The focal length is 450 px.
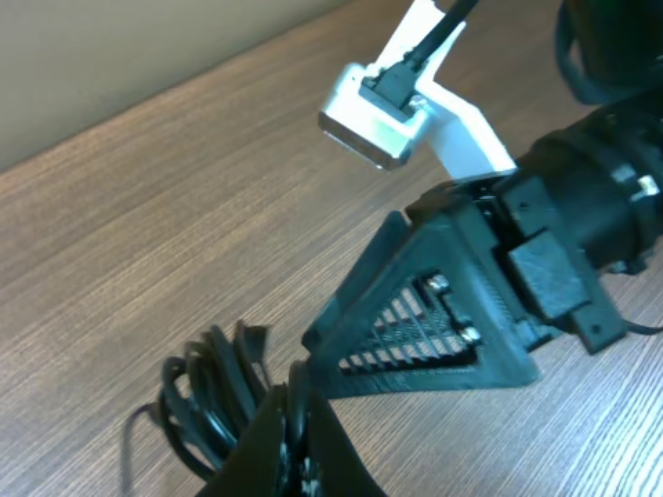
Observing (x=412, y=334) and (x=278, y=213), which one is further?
(x=278, y=213)

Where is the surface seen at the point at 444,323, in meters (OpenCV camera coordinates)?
(0.040, 0.027, 0.162)

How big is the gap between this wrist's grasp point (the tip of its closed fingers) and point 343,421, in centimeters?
27.2

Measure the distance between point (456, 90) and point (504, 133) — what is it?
0.078m

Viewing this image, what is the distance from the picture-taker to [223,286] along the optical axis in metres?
0.371

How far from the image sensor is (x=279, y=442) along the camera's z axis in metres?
0.068

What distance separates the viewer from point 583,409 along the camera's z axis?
40.3 centimetres

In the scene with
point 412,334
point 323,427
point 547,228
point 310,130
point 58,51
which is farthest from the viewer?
point 310,130

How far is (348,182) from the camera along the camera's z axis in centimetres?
45.1

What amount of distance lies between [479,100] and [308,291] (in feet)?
1.109

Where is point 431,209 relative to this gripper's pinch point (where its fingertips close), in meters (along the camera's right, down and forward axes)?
(0.041, -0.047, 0.060)

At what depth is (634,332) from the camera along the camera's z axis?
45.2 cm

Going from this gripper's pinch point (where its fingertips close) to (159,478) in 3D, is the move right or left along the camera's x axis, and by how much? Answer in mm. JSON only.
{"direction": "left", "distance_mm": 111}

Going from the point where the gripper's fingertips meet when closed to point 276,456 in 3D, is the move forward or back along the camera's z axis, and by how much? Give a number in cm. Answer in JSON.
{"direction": "back", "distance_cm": 3.1}

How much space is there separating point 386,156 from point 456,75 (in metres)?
0.441

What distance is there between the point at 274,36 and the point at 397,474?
471mm

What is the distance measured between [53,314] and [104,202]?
105mm

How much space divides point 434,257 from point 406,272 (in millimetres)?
11

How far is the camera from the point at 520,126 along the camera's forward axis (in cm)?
55.0

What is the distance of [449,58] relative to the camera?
0.576 metres

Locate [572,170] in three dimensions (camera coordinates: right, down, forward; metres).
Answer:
(0.088, -0.028, 0.169)

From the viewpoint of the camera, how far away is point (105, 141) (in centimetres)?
40.5

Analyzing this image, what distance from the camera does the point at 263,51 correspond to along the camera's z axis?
50.5 centimetres

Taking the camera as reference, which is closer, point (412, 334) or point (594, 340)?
point (594, 340)

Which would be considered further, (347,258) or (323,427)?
(347,258)

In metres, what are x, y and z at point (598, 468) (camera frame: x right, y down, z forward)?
(0.220, 0.182, 0.382)

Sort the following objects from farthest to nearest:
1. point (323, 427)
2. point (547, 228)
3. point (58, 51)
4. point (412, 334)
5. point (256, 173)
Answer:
point (256, 173) → point (58, 51) → point (412, 334) → point (547, 228) → point (323, 427)
